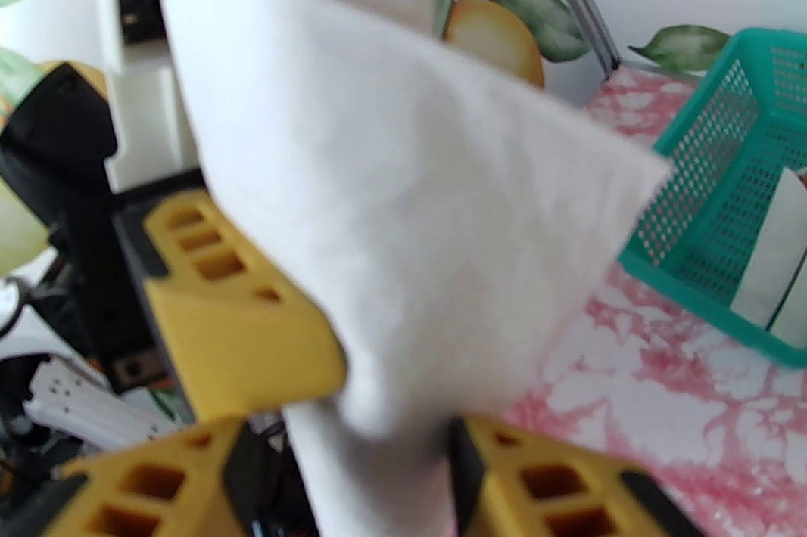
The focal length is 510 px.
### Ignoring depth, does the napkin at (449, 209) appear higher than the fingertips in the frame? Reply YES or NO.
YES

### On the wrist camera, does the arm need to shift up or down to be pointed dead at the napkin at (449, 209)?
Up

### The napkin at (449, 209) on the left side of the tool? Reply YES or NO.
NO

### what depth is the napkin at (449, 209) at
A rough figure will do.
Approx. 7 cm

